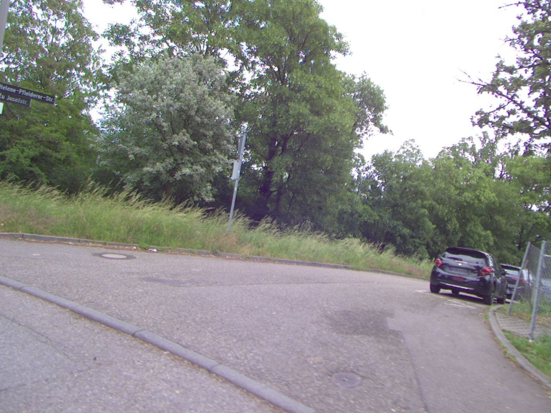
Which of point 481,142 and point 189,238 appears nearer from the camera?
point 189,238

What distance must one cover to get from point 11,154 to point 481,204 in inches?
1381

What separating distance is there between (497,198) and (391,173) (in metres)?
13.5

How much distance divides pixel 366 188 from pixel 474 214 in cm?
1381

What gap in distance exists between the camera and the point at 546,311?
9.60 meters

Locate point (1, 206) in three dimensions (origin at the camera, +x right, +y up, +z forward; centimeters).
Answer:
(-599, 0, 946)

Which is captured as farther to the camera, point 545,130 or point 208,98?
point 208,98

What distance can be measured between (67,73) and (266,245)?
24947 mm

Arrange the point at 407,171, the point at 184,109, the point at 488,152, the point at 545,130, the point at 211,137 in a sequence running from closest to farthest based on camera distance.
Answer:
the point at 545,130 → the point at 184,109 → the point at 211,137 → the point at 407,171 → the point at 488,152

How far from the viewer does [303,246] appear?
1372cm

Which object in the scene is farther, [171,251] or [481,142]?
[481,142]

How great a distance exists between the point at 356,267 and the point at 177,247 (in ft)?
24.6

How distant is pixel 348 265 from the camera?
14879mm

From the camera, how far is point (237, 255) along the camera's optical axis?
1128cm

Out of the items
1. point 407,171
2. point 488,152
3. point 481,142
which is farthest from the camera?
point 481,142

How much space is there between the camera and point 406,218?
34.5 metres

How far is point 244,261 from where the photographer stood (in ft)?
35.9

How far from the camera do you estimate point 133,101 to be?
14.4 m

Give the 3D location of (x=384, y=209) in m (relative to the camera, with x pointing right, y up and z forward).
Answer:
(11.40, -0.27, 40.50)

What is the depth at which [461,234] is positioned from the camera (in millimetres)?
35746

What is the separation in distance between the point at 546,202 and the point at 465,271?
40.9 metres

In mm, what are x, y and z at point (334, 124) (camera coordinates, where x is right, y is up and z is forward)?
(2688, 3582, 17878)

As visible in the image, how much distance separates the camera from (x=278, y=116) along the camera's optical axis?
19.1m
